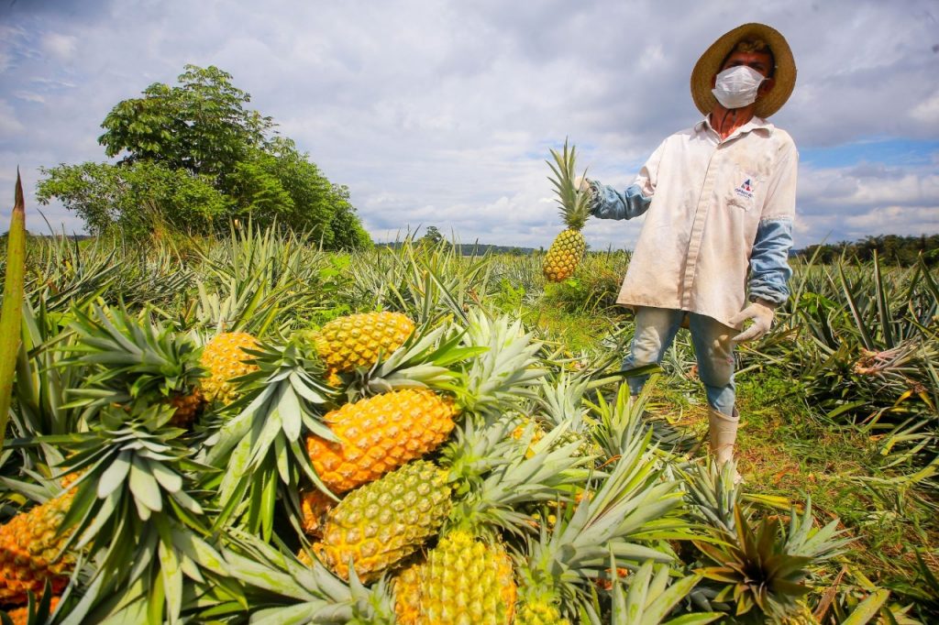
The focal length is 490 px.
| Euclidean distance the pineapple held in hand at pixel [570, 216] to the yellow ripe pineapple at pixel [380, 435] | 1.195 m. |
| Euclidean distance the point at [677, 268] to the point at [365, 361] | 0.981 m. |
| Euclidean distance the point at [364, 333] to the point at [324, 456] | 0.187 m. |
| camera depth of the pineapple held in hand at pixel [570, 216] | 1.649 m. |
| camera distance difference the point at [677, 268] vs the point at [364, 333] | 0.622 m. |
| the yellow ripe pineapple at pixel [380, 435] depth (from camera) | 0.662 m. |
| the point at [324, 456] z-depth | 0.664 m. |
